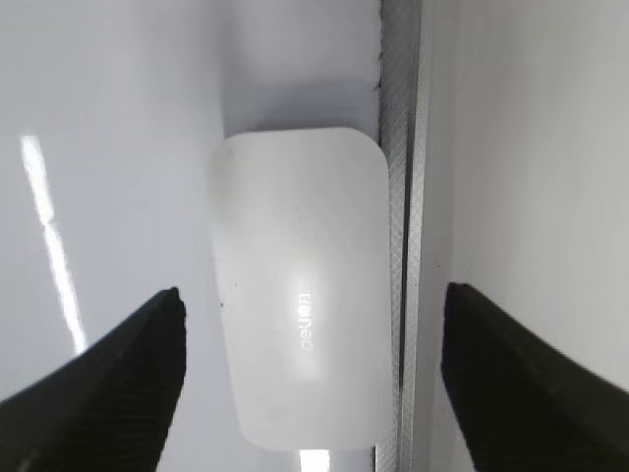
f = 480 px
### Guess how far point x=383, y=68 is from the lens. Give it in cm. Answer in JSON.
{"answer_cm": 17.3}

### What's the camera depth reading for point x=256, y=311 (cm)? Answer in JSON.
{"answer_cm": 18.5}

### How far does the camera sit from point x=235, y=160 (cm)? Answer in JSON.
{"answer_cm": 17.1}

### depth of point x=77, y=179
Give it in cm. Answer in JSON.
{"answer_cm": 19.4}

